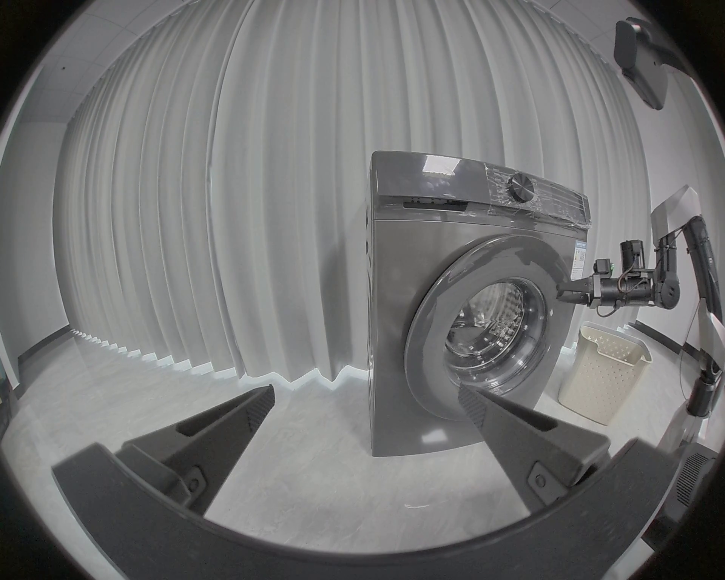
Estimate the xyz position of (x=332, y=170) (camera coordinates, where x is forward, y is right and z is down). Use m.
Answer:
(0.709, -0.116, -0.481)

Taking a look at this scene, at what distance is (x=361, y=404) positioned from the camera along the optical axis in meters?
0.779

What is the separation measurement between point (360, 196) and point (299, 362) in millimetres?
792

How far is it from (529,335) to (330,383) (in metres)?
0.851

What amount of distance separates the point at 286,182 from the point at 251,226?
222 millimetres

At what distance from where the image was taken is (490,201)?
0.990ft

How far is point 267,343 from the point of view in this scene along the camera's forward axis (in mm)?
878

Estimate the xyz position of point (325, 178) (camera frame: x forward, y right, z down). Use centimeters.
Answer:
(68.6, -13.6, -43.0)

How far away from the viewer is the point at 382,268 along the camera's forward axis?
0.350 meters

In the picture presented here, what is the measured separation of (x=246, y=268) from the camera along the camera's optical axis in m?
0.774

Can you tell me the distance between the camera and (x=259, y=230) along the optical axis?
2.248 ft

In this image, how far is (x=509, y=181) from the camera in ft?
0.975

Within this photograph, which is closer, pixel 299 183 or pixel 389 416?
pixel 389 416

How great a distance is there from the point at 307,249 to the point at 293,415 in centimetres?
68.5

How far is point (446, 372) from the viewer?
411 millimetres

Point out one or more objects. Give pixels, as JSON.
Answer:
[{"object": "basket", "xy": [605, 369]}]

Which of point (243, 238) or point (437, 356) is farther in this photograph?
point (243, 238)

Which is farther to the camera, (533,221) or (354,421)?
(354,421)
